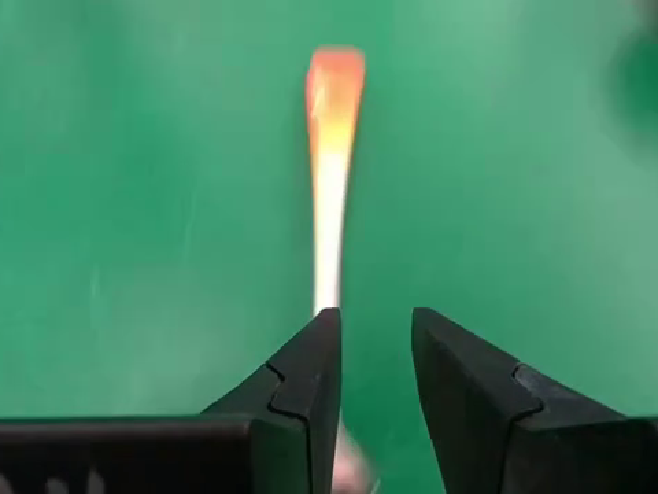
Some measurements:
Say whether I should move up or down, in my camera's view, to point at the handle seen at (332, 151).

It's up.

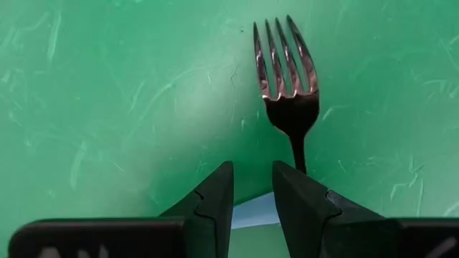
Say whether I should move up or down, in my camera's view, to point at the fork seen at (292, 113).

It's up.

